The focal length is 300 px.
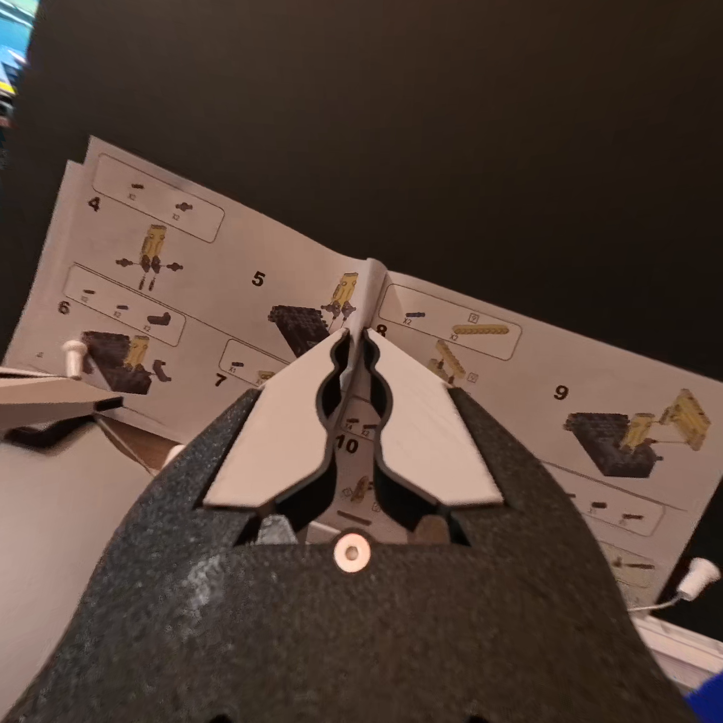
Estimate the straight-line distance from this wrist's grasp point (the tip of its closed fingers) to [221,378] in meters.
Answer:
0.077

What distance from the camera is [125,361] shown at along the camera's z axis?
6.36 inches

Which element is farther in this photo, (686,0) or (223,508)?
(686,0)

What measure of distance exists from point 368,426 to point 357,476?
0.028 m

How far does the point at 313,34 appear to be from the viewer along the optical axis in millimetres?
144

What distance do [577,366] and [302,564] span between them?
0.507ft

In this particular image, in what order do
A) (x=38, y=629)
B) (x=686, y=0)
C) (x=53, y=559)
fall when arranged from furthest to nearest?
(x=53, y=559)
(x=38, y=629)
(x=686, y=0)

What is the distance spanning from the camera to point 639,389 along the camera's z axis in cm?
14.8

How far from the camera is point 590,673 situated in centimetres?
4.0

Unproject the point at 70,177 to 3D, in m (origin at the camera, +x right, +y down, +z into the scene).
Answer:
(-0.152, -0.097, 0.159)

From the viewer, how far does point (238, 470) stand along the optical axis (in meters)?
0.071

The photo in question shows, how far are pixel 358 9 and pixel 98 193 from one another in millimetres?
157

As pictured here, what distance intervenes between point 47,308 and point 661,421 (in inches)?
12.63

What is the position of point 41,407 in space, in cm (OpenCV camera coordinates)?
(-13.0, 1.9, 12.3)

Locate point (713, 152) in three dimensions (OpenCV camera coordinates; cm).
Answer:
(15.8, -9.4, 13.6)

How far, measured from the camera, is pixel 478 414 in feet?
0.285

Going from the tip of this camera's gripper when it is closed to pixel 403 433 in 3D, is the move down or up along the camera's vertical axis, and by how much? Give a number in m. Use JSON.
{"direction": "down", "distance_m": 0.034}

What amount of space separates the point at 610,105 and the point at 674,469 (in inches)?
6.88

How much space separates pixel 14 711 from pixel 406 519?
67 mm

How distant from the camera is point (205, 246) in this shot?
0.156 metres

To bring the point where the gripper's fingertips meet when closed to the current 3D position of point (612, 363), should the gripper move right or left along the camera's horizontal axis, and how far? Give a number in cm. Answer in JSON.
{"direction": "right", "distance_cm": 12.2}

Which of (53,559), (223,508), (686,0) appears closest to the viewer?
(223,508)

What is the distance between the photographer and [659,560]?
0.154 metres

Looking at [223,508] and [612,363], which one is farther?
[612,363]

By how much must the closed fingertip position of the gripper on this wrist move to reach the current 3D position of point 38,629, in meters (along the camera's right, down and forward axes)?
(-0.203, 0.183, 0.038)

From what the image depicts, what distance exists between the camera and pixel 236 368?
0.158 metres
